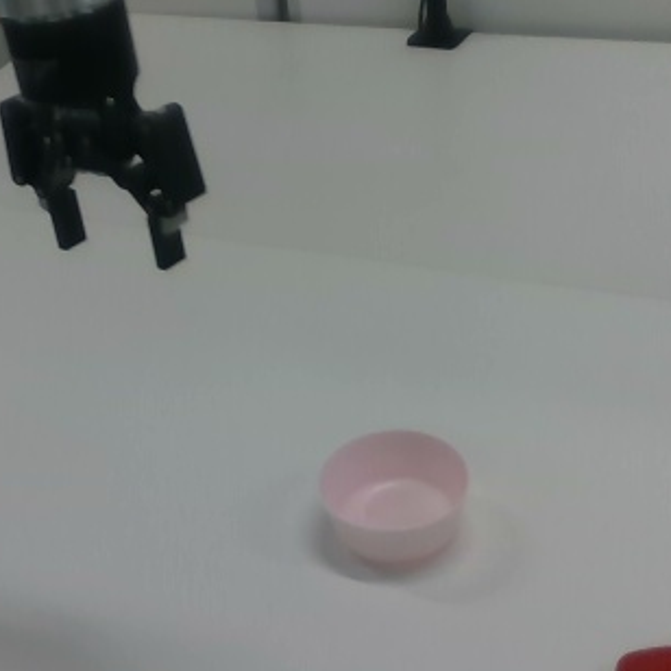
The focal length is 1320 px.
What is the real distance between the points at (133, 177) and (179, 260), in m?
0.064
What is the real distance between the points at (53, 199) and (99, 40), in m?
0.138
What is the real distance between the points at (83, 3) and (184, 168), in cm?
11.3
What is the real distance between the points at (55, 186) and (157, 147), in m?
0.115
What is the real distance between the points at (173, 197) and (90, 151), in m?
0.062
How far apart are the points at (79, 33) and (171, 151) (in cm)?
8.5
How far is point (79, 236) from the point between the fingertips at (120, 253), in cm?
4.4
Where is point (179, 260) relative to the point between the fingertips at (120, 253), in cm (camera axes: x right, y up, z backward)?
4.0, -0.5, 3.0
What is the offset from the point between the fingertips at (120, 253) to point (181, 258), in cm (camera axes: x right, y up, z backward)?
4.1, -0.4, 2.8
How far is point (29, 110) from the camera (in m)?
0.849
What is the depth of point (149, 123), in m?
0.769
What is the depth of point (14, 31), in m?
0.779
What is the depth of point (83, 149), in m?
0.807
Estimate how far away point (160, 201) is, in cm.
80.2
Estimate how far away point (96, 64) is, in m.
0.773
